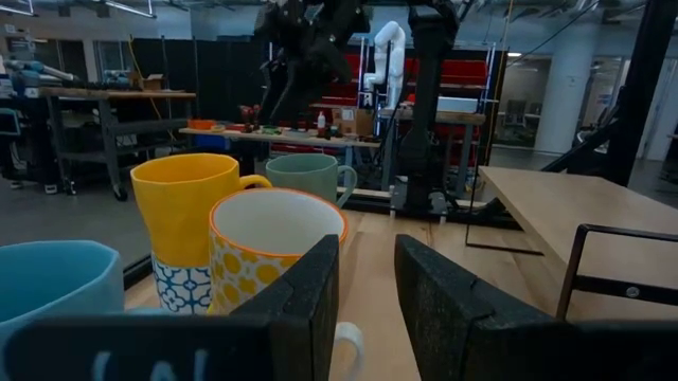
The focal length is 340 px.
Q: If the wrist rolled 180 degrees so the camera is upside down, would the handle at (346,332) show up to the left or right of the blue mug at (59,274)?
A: left
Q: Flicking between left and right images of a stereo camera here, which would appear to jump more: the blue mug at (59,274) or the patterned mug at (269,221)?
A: the blue mug
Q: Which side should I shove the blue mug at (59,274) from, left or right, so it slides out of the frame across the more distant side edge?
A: left
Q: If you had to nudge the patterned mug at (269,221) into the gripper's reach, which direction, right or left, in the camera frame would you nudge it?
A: right
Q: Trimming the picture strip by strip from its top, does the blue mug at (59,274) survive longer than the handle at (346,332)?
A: no
